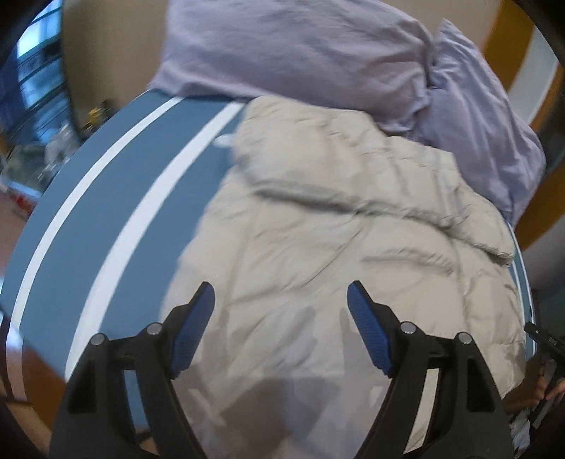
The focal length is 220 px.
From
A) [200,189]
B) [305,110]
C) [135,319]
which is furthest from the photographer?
[305,110]

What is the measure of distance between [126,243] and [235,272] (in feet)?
0.41

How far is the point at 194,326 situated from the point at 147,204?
0.18 metres

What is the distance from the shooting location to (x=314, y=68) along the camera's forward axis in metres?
0.32

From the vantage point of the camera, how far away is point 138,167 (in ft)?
0.76

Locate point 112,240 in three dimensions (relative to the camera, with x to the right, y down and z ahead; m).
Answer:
(-0.174, 0.010, 0.173)

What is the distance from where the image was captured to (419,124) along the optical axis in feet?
1.26

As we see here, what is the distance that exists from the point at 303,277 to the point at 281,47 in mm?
399

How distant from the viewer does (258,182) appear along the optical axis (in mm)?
206

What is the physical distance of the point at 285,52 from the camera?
30.4cm

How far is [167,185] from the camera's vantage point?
22.5 centimetres

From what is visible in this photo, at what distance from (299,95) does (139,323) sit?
444 mm

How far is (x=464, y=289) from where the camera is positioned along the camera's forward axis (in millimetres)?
179

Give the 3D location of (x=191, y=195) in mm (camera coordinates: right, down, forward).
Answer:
(-101, -39, 225)

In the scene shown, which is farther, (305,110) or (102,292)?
(305,110)

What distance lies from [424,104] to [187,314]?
21.41 inches

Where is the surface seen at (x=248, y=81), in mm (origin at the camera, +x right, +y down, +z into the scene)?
(-66, -296, 355)

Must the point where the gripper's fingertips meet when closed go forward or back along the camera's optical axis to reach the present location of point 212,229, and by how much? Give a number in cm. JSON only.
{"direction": "forward", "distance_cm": 4.8}

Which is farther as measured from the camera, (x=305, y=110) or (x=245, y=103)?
(x=245, y=103)

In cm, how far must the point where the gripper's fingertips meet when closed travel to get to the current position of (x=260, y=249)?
5.1

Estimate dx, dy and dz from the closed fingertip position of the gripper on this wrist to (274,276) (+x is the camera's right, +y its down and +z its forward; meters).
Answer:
(-0.005, 0.000, 0.030)

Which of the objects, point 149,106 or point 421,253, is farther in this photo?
point 149,106

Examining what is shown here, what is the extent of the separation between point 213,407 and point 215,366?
29 millimetres

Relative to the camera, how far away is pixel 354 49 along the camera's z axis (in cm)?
28.4

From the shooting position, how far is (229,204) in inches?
7.93

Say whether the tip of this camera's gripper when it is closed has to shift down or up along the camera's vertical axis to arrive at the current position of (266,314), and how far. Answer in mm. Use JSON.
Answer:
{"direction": "down", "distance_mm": 22}

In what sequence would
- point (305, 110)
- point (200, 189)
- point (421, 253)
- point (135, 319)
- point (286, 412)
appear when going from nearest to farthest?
point (286, 412) < point (135, 319) < point (421, 253) < point (200, 189) < point (305, 110)
